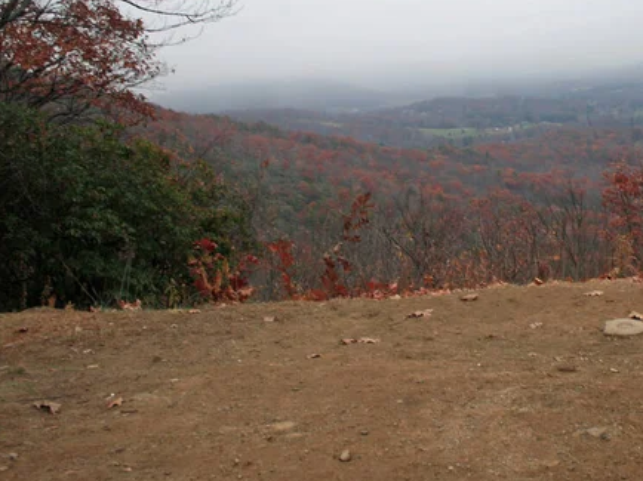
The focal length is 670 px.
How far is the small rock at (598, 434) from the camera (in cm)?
319.3
